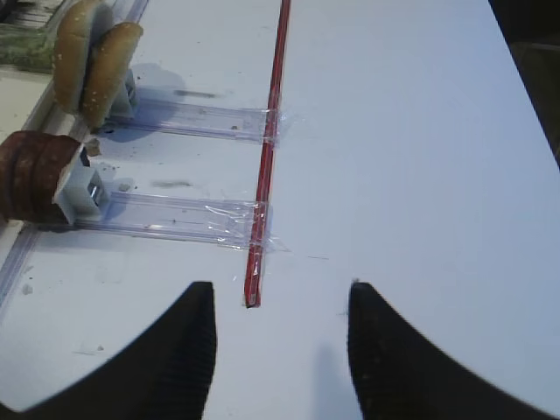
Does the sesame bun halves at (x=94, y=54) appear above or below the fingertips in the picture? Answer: above
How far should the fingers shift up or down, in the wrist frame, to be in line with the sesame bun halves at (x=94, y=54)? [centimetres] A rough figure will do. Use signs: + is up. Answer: 5
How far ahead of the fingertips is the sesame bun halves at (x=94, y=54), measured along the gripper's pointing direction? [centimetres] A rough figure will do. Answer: 23
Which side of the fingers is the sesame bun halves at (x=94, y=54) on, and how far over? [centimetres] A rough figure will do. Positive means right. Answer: -14
